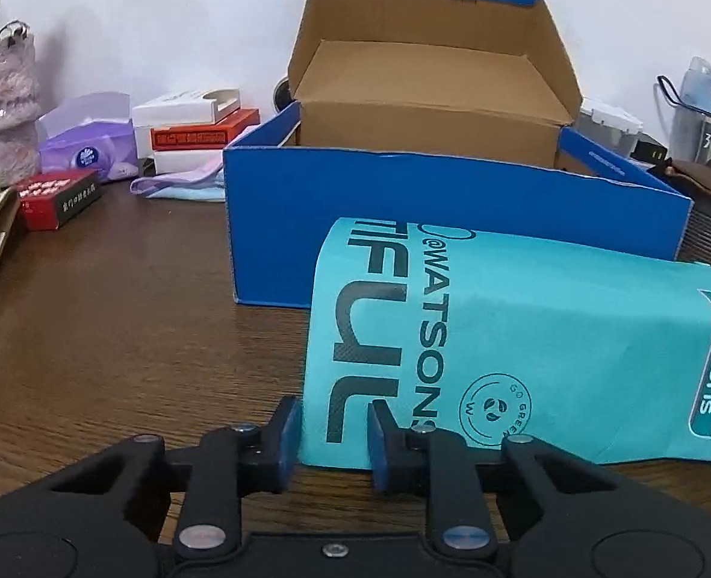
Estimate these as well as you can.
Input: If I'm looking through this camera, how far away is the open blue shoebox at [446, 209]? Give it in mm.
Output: ~234 mm.
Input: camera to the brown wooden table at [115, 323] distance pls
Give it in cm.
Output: ~24.8 cm.
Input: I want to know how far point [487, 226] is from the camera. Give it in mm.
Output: ~235 mm.
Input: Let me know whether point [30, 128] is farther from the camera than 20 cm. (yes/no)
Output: Yes.
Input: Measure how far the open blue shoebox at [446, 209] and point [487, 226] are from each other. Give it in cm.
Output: ~2.4 cm.
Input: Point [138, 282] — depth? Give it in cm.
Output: ~28.9 cm.
